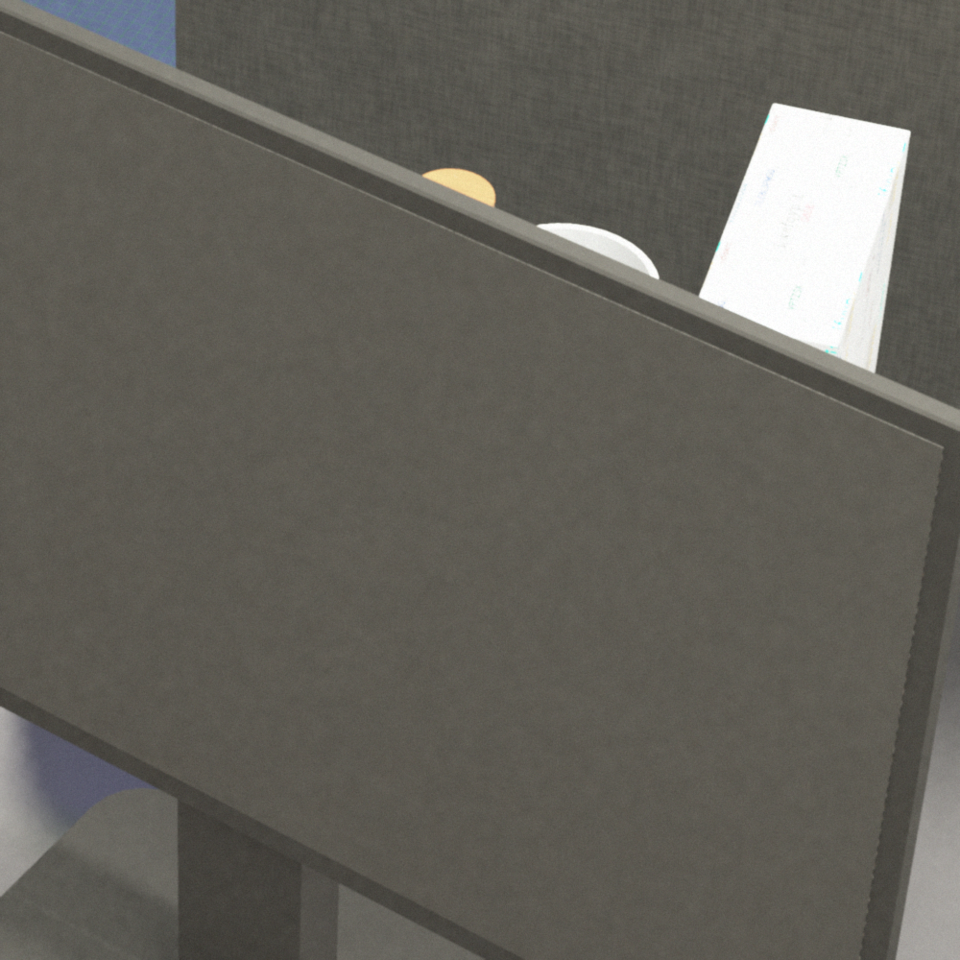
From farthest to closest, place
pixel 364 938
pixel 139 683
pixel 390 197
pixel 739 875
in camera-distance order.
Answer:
pixel 364 938 → pixel 139 683 → pixel 739 875 → pixel 390 197

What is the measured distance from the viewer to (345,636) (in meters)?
1.323

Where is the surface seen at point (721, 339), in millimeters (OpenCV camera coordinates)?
(70, -41, 1148)

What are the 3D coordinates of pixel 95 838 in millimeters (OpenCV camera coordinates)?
(-151, 141, 1568)

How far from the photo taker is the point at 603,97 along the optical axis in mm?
2119

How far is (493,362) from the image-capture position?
1207mm

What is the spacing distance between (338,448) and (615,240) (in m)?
0.453

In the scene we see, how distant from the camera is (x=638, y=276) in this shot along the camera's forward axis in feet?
3.802

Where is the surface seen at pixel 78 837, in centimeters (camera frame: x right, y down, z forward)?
(-15.8, 14.1, 156.7)

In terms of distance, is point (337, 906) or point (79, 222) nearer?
point (79, 222)

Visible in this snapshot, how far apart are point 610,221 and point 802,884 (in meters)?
0.947

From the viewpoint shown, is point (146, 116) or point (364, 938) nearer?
point (146, 116)

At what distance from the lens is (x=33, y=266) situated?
130.5 centimetres

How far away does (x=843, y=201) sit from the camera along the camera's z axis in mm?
1577

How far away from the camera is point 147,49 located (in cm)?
327.1

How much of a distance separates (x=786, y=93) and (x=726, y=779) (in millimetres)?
875

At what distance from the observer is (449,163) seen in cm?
218.6

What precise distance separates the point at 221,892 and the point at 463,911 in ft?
0.426

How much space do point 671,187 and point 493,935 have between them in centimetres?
83.8

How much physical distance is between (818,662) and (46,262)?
0.292 m

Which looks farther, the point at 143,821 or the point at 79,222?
the point at 143,821

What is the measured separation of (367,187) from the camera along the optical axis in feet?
3.922

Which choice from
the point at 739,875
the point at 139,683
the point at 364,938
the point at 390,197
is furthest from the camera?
the point at 364,938
